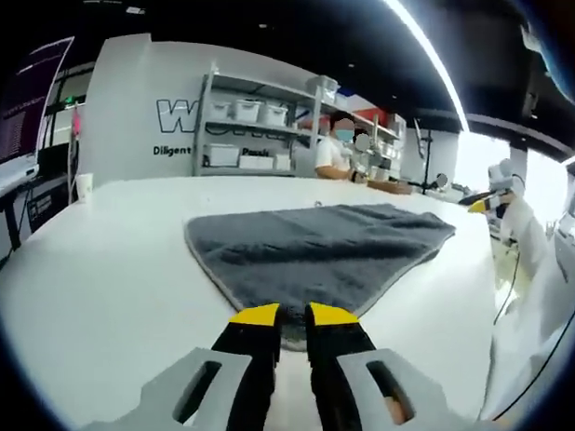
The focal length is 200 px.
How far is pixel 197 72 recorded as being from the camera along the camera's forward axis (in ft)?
6.498

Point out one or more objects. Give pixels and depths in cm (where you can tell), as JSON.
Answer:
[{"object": "paper cup", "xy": [83, 188]}, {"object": "white sleeve", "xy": [539, 303]}, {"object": "white table", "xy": [101, 265]}, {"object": "dark grey towel", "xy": [315, 246], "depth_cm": 25.2}]

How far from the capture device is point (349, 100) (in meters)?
3.676

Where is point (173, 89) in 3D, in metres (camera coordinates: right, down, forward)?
(-1.518, -1.665, 1.895)

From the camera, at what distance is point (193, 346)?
0.349 ft

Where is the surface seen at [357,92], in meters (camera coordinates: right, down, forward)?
(1.593, -2.819, 3.677)

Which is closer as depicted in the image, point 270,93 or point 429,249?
point 429,249

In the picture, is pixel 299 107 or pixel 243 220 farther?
pixel 299 107

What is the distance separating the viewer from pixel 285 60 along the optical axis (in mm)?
2585

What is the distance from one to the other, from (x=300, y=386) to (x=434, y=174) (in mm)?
6870

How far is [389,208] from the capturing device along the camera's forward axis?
2.134ft

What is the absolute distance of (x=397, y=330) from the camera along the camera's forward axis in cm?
13.3

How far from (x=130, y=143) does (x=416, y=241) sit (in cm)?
284.2

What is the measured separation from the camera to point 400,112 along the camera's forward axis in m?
4.387

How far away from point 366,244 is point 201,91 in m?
2.853

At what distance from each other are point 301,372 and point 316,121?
2.786 metres

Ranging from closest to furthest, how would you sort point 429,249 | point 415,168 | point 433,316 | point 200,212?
point 433,316 → point 429,249 → point 200,212 → point 415,168

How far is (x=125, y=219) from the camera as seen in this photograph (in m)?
0.307
